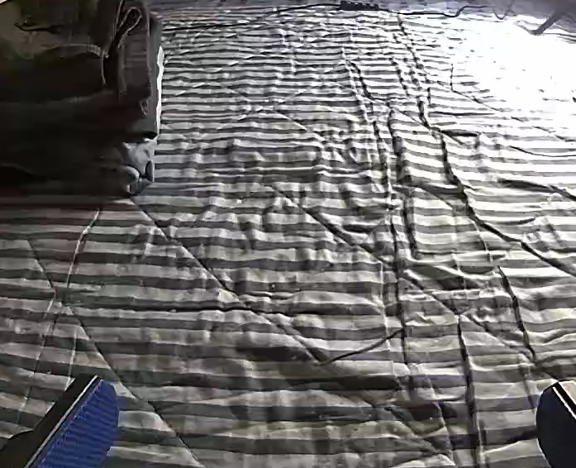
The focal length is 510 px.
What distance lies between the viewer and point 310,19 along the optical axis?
0.810 metres

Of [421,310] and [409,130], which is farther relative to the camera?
[409,130]

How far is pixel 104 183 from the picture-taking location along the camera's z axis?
464 millimetres

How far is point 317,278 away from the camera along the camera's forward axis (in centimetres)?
39.0

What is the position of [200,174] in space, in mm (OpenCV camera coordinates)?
(-85, -57, 489)

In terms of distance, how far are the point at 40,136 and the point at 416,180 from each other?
35.7cm

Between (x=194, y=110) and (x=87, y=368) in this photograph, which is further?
(x=194, y=110)

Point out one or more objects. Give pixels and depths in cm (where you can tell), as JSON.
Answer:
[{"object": "bed", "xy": [326, 179], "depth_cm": 47.7}, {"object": "thin black cable", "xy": [357, 5]}]

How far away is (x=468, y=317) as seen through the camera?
35.8 centimetres

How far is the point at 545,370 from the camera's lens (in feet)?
1.041

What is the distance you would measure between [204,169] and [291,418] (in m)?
0.275

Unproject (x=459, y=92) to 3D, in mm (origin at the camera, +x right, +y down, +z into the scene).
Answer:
(219, -184, 615)

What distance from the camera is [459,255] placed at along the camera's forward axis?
15.86 inches

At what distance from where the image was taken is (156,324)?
0.359 m

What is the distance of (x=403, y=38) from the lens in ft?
2.481

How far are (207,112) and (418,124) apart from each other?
0.245 m

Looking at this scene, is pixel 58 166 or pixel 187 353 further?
pixel 58 166

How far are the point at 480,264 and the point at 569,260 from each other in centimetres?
8.7
